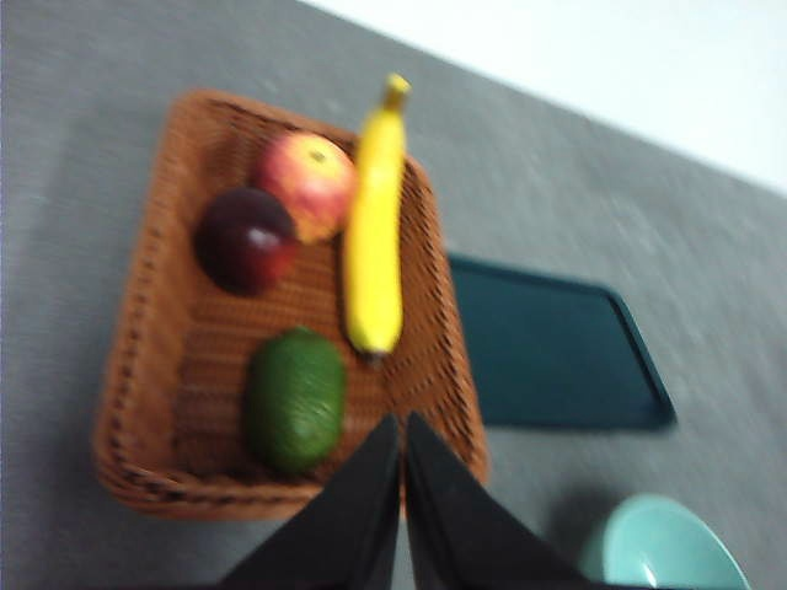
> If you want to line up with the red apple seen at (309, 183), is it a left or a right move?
Pretty sure it's left.
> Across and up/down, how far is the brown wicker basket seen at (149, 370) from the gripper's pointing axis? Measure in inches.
Move 4.8 inches to the left and 2.2 inches down.
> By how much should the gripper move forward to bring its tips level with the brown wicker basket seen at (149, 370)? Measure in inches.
Approximately 5.3 inches.
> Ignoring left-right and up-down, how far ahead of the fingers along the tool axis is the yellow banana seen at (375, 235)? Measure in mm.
Roughly 281 millimeters ahead of the tips.
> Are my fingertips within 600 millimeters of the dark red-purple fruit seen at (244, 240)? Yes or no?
Yes.
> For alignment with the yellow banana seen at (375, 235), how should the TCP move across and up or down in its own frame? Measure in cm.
In the end effector's frame, pointing the fingers straight at the yellow banana seen at (375, 235) calls for a shift of 2.0 centimeters to the left and 2.7 centimeters down.
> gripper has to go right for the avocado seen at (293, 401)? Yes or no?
No.
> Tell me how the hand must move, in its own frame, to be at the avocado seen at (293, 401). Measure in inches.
In the end effector's frame, the offset from the fingertips to the avocado seen at (293, 401) is 2.2 inches to the left, 3.1 inches down and 5.7 inches forward.
